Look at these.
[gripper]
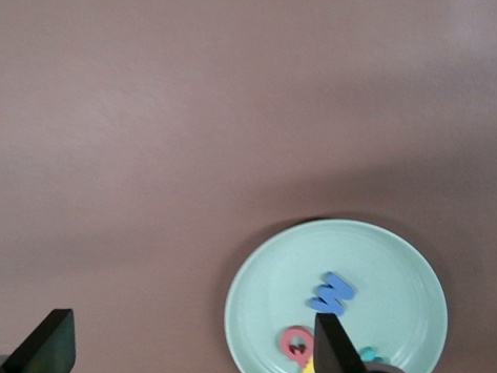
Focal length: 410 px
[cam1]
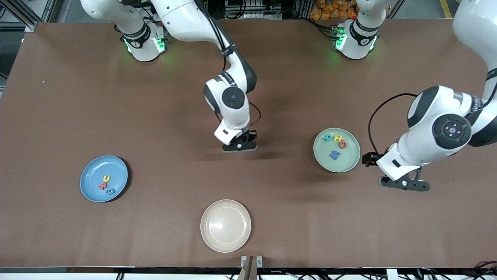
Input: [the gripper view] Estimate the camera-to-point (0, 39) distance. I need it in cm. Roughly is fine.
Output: Measured from the camera, point (0, 39) is 36cm away.
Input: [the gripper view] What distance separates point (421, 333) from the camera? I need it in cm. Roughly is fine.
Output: Looking through the camera, point (421, 333) is about 40cm away.
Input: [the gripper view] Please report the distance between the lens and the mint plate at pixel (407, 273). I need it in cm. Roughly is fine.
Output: Measured from the camera, the mint plate at pixel (407, 273) is 39cm away.
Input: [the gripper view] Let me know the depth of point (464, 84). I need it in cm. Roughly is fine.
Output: Point (464, 84) is at a depth of 36cm.
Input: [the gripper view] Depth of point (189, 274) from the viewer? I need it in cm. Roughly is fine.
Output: The distance from the camera to point (189, 274) is 40cm.
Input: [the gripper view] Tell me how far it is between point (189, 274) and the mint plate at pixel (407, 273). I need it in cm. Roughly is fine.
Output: The direct distance between point (189, 274) and the mint plate at pixel (407, 273) works out to 21cm.
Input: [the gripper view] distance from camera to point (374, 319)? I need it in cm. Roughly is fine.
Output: Along the camera's viewing axis, point (374, 319) is 40cm out.
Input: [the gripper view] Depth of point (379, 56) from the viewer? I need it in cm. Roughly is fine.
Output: Point (379, 56) appears at a camera distance of 36cm.
